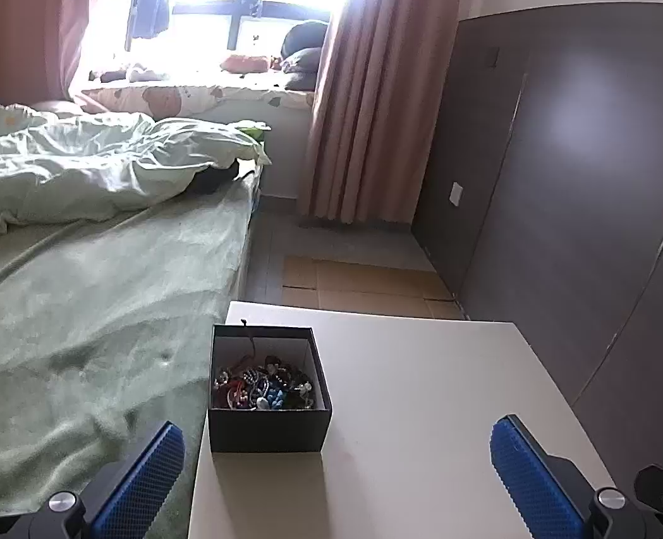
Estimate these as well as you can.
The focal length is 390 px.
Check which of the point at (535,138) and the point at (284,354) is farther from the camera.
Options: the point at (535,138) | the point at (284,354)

the point at (535,138)

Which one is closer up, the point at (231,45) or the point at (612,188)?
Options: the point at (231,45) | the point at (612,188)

the point at (612,188)

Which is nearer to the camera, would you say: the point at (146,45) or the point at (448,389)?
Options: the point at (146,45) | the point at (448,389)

the point at (448,389)

